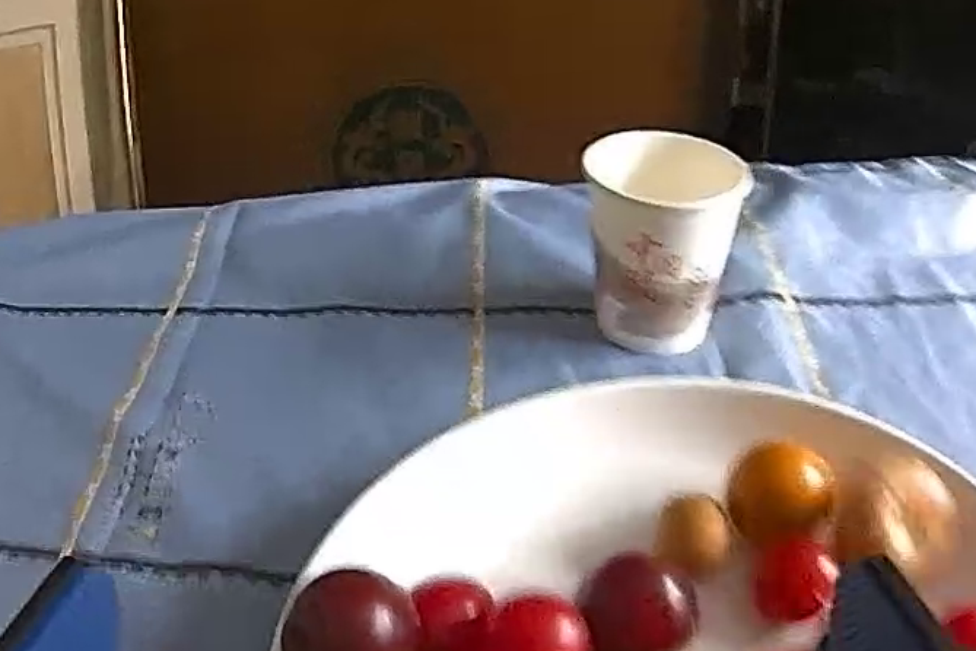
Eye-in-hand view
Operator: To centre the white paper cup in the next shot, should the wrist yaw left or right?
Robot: right
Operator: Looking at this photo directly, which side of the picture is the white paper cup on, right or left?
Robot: right
